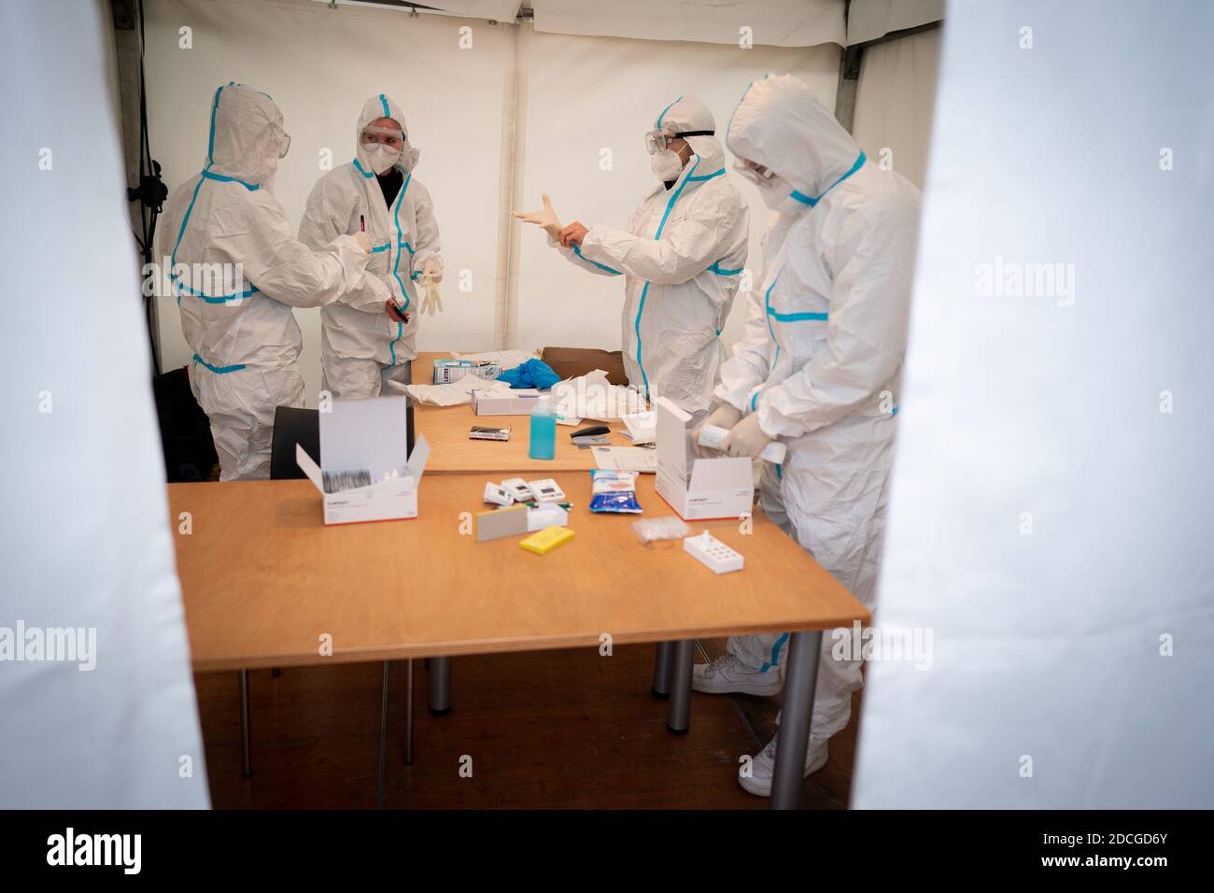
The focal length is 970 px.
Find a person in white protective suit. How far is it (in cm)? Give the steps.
Location: (818, 372)
Edge pixels: (809, 90), (809, 771)
Size in pixels = 771 - 90 = 681 px
Actual size ≈ 155.8 cm
Depth = focal length * actual size / size in pixels = 970 * 155.8 / 681 = 221.9 cm
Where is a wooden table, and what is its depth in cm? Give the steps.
Location: (485, 589)
Edge pixels: (178, 560), (868, 618)
Size in pixels = sqrt((868 - 178)^2 + (618 - 560)^2) = 692 px
Actual size ≈ 136.7 cm
Depth = focal length * actual size / size in pixels = 970 * 136.7 / 692 = 191.6 cm
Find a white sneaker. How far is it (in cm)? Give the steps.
Location: (769, 767)
Edge pixels: (739, 780), (825, 750)
Size in pixels = sqrt((825 - 739)^2 + (780 - 750)^2) = 91 px
Actual size ≈ 22.8 cm
Depth = focal length * actual size / size in pixels = 970 * 22.8 / 91 = 243.0 cm
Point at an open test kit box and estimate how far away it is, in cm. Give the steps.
Location: (368, 460)
Edge pixels: (363, 400), (372, 520)
Size in pixels = sqrt((372 - 363)^2 + (520 - 400)^2) = 120 px
Actual size ≈ 26.3 cm
Depth = focal length * actual size / size in pixels = 970 * 26.3 / 120 = 212.6 cm
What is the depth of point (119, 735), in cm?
109.2
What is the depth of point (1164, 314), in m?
1.18
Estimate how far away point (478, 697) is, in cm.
271.6
